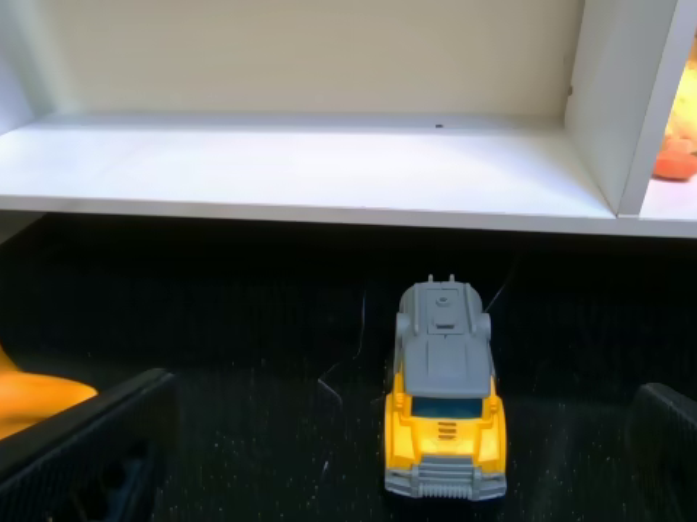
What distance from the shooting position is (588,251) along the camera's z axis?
0.405 m

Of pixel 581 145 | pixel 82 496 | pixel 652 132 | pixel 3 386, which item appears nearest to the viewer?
pixel 82 496

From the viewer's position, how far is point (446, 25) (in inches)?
15.85

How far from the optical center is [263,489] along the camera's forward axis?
24.3 cm

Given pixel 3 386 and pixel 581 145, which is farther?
pixel 581 145

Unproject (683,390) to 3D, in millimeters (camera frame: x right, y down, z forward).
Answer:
(205, 80, 273)

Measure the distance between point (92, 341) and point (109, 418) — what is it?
0.310 meters

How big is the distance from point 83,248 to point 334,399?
0.313m

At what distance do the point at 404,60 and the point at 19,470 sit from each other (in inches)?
17.01

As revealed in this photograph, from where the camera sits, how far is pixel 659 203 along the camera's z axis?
0.915 feet

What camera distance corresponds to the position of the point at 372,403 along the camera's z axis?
28.4cm

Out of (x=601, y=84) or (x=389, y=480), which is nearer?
(x=389, y=480)

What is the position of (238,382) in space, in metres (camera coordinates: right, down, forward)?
(-0.070, 0.078, 0.307)

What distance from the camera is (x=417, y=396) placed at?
0.209m

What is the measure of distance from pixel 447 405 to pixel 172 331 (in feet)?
0.742

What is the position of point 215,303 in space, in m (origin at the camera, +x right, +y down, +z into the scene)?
(-0.104, 0.034, 0.378)

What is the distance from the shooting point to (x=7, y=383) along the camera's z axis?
0.211 m

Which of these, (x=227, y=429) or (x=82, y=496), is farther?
(x=227, y=429)

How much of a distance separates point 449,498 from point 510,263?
0.732ft

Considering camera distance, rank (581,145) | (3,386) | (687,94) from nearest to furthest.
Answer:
(3,386) < (687,94) < (581,145)

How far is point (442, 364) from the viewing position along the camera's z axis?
0.215 metres

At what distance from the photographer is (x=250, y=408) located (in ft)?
0.947

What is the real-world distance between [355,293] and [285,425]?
0.427 ft
